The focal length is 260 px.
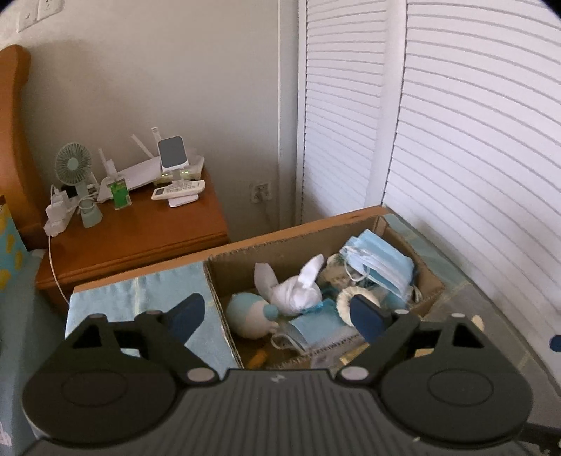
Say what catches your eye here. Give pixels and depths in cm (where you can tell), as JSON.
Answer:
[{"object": "fluffy white ring", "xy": [345, 298]}, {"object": "round blue-and-white plush", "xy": [248, 316], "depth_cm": 23.8}, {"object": "cardboard box", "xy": [224, 277], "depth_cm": 28.6}, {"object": "wooden nightstand", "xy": [140, 228], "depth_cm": 52.3}, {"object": "white knotted cloth", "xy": [298, 288], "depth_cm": 26.3}]

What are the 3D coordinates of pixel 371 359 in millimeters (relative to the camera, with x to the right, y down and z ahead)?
(27, 35, 65)

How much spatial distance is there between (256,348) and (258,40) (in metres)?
0.826

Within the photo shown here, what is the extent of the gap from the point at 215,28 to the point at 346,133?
508 mm

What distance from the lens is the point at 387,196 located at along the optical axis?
1.602 feet

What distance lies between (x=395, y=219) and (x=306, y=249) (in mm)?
227

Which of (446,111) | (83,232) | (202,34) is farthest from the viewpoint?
(202,34)

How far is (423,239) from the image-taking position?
41.1cm

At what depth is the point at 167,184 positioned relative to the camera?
2.181ft

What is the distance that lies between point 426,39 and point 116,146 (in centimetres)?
83.4

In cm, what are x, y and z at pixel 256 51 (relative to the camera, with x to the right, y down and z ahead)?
(-6.7, -57.6, 66.8)

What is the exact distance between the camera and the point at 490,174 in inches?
10.31

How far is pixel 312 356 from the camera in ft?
0.622

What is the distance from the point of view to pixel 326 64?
23.06 inches

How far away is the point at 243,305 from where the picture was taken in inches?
9.55

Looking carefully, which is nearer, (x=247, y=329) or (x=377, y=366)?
(x=377, y=366)

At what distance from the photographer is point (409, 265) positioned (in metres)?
0.258

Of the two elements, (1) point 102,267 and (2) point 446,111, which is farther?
(1) point 102,267
